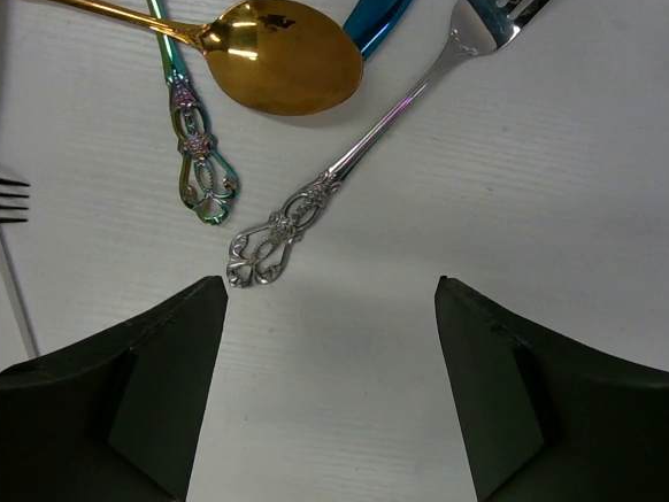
If someone viewed this photo upside down, would the silver ornate fork near 354,157 look higher than the gold spoon near 286,58 to them?
yes
Turn the image upside down: which of the gold spoon near 286,58 or the silver ornate fork near 354,157 would now appear lower?
the gold spoon
